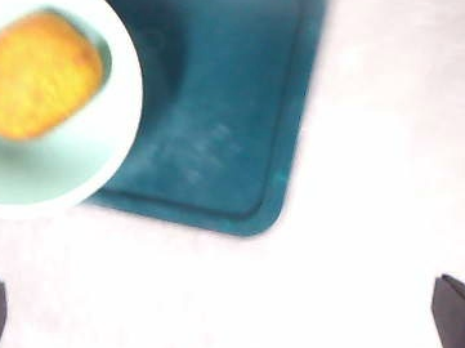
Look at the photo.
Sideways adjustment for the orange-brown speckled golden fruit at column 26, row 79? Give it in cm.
9.8 cm to the left

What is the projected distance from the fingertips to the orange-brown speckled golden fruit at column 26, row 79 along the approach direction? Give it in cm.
18.4 cm

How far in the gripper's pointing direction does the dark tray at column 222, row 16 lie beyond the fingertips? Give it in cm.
23.6 cm

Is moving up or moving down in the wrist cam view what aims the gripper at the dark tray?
up

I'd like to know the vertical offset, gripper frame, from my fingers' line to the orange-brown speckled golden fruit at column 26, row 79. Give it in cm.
0.2 cm up

